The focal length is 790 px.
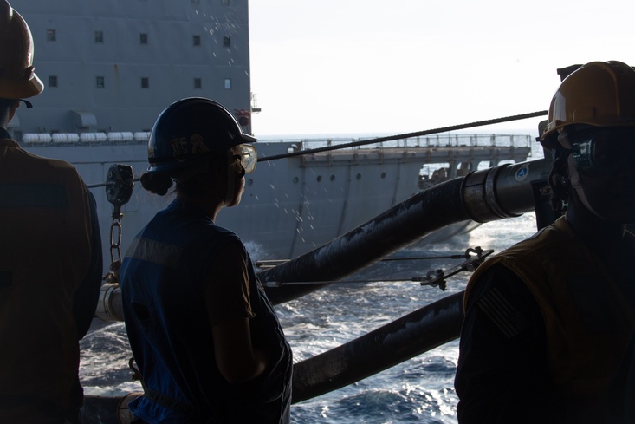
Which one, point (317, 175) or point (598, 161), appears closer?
point (598, 161)

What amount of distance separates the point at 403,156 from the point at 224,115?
906 inches

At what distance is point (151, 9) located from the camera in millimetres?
23412

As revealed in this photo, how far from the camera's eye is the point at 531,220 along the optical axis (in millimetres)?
55502

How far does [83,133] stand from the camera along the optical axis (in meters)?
22.4

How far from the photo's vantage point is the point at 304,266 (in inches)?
190

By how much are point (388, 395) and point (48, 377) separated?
1394cm

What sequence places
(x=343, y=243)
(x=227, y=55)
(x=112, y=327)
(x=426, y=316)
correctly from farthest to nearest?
(x=227, y=55) → (x=112, y=327) → (x=343, y=243) → (x=426, y=316)

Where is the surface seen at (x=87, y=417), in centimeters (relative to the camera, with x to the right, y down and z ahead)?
(-117, 104, 408)

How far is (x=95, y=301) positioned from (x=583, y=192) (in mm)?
1265

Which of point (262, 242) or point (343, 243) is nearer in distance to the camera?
point (343, 243)

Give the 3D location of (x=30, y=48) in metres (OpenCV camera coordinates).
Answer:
(-0.78, -0.45, 2.18)

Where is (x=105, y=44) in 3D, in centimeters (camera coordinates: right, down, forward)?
(-612, -483, 2295)

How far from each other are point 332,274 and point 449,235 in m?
26.9

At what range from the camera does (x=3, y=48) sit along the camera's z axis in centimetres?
207

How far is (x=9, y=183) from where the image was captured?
192 cm

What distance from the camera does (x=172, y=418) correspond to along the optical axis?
2082mm

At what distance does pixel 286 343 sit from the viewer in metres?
2.21

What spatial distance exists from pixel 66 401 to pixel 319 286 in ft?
9.71

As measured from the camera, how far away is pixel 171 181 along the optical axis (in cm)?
231

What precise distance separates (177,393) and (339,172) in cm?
2230

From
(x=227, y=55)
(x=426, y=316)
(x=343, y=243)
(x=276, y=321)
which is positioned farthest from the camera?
(x=227, y=55)

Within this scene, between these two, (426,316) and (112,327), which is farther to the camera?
(112,327)
